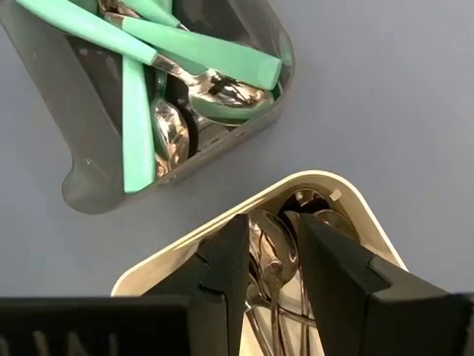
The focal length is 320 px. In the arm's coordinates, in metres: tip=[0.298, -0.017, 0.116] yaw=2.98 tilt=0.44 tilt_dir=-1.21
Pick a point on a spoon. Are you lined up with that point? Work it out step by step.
Spoon: at (275, 251)
Spot straight below the gripper: (305, 207)
Offset right in the image ≈ -0.015 m
Offset up in the image ≈ -0.024 m
Image right, in the arm's axes = (cos(yaw), sin(yaw)) = (cos(2.98), sin(2.98)) = (-0.987, 0.161)
Image up, in the arm's axes = (-sin(yaw), cos(yaw)) = (-0.161, -0.987)
Move = offset right * image right + offset up * image up = -0.015 * (-0.987, 0.161) + (-0.024) * (-0.161, -0.987) = (0.019, 0.021) m
New position = tip + move = (0.298, -0.017) + (0.019, 0.021) = (0.317, 0.004) m
Distance to move = sqrt(0.019^2 + 0.021^2) = 0.028 m
Lined up (within 0.02 m)? 0.028 >= 0.02, so no
